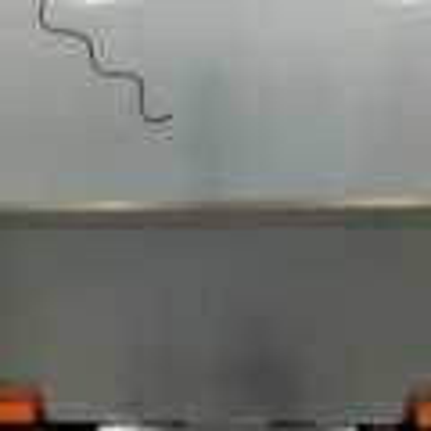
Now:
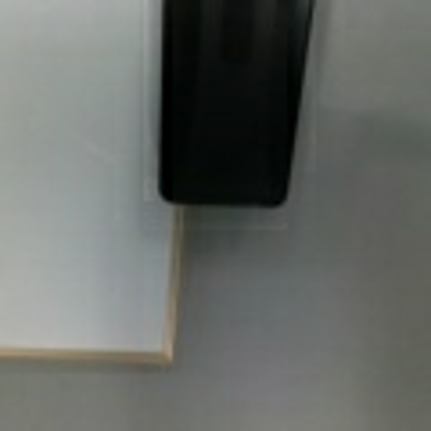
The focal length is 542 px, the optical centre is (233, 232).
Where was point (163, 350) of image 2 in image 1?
out of view
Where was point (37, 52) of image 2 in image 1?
out of view
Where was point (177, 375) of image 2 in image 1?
out of view
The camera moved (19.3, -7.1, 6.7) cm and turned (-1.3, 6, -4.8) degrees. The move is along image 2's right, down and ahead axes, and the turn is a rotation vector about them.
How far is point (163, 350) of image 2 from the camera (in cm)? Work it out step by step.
Match in image 1: out of view, so can't triangulate
Depth ≈ 27.4 cm
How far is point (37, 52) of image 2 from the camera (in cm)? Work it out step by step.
Match in image 1: out of view, so can't triangulate
Depth ≈ 20.9 cm
